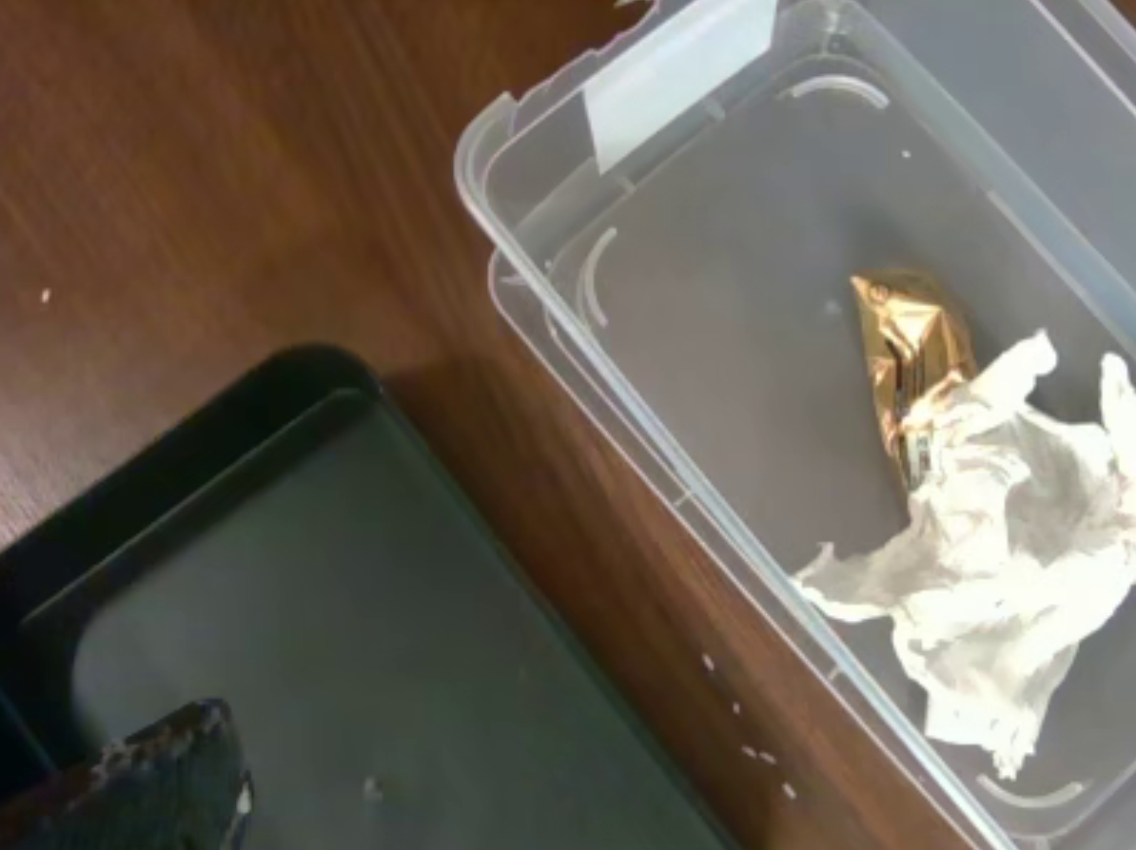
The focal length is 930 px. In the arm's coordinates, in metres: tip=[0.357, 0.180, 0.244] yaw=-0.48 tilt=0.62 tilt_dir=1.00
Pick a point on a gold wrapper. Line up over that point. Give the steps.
Gold wrapper: pixel (914, 332)
Spot straight below the gripper: (654, 615)
Offset right in the picture ≈ 0.090 m
Offset up in the picture ≈ 0.102 m
Picture right, in the arm's axes = (cos(yaw), sin(yaw)) = (cos(-0.48), sin(-0.48)) = (0.887, -0.462)
Picture up, in the arm's axes = (-sin(yaw), cos(yaw)) = (0.462, 0.887)
Move = offset right × picture right + offset up × picture up = 0.090 × (0.887, -0.462) + 0.102 × (0.462, 0.887) = (0.127, 0.049) m
New position = tip + move = (0.357, 0.180) + (0.127, 0.049) = (0.484, 0.229) m
Length of the move = √(0.127² + 0.049²) = 0.136 m
Lined up already (within 0.02 m)? 0.136 ≥ 0.02, so no
